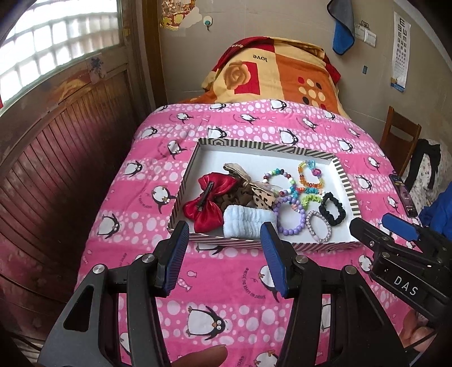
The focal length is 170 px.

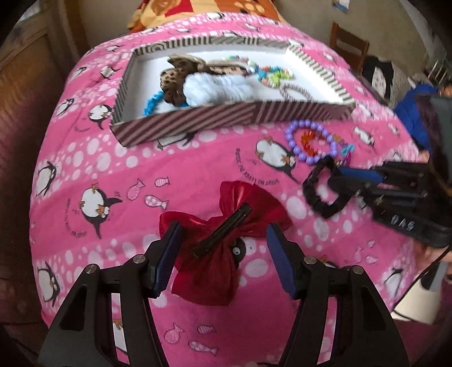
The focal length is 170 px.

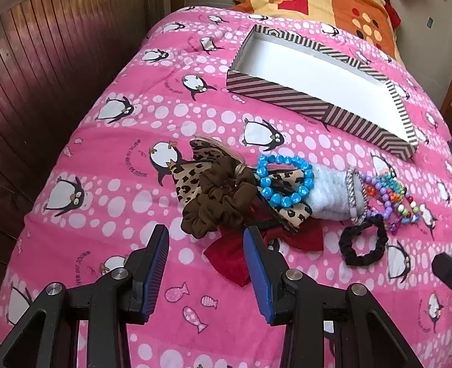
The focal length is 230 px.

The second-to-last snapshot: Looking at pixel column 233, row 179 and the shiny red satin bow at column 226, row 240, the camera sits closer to the shiny red satin bow at column 226, row 240.
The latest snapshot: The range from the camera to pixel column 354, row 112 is 32.3 centimeters.
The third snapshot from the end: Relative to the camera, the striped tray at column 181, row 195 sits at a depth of 28.3 centimeters.
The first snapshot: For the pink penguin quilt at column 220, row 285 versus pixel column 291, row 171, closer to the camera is the pink penguin quilt at column 220, row 285.
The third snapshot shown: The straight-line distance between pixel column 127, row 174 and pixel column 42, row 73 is 26.2 centimeters.
